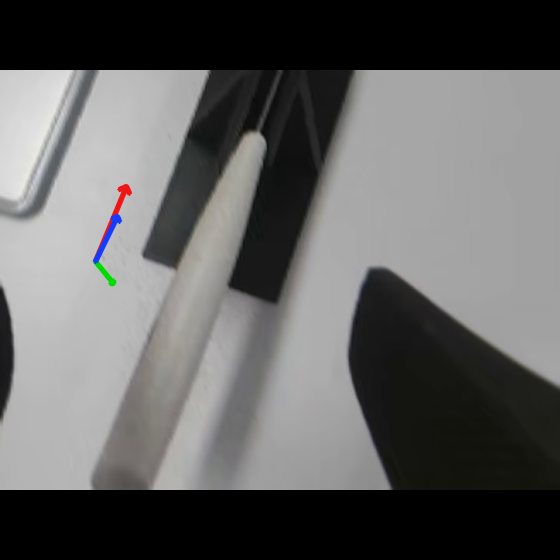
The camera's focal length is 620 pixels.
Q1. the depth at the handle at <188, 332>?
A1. 190 millimeters

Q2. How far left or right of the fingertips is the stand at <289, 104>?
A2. Right: 40 millimeters

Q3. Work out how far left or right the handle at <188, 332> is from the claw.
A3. Right: 2 millimeters

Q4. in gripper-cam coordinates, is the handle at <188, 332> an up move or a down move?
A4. Down

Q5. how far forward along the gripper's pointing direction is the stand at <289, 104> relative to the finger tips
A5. 117 millimeters

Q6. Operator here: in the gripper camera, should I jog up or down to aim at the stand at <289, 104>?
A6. Up

